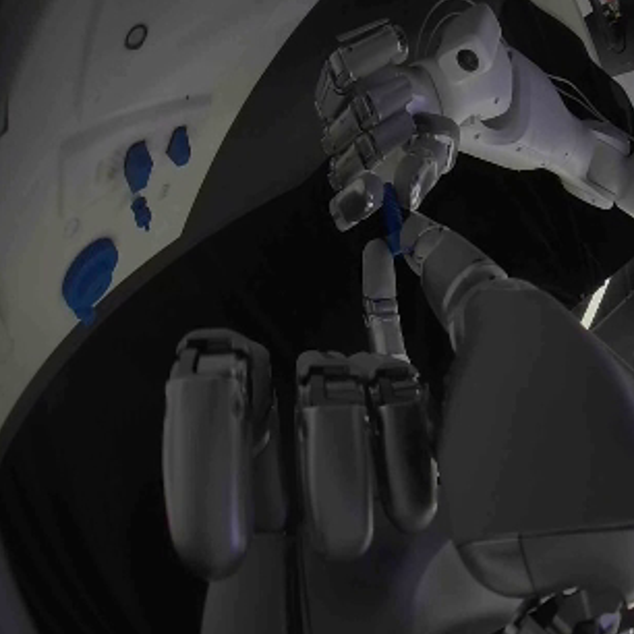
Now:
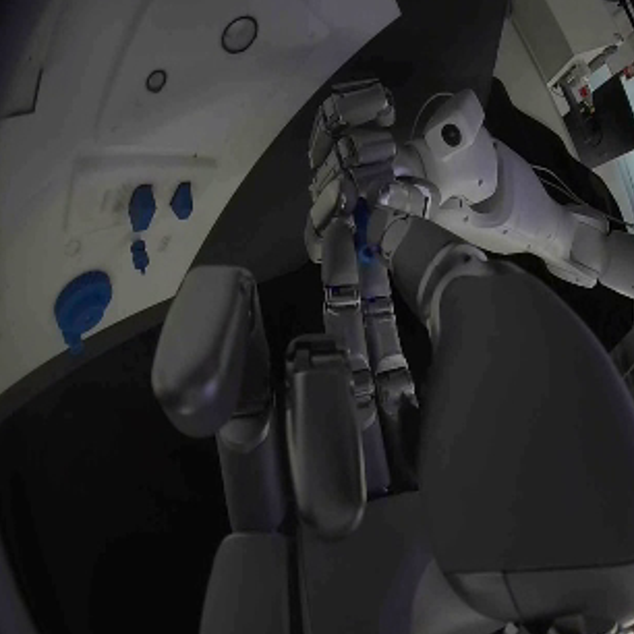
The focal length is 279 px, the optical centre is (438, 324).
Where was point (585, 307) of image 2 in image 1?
[599, 223]
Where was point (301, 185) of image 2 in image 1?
[303, 101]
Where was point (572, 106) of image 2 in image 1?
[595, 8]
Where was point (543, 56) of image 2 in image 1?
out of view
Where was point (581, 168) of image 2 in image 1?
[602, 76]
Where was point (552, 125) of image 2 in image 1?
[572, 25]
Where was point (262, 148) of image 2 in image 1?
[259, 72]
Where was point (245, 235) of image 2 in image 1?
[247, 160]
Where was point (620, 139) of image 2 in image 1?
out of view
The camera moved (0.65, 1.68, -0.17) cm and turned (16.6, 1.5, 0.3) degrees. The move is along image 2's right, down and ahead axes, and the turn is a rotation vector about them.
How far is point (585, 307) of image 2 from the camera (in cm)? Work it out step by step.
Match in image 1: (599, 223)
Lens distortion: too large to triangulate
Estimated depth ≈ 132.8 cm
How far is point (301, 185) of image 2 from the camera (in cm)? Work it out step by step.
Match in image 1: (303, 101)
Lens distortion: too large to triangulate
Estimated depth ≈ 34.4 cm
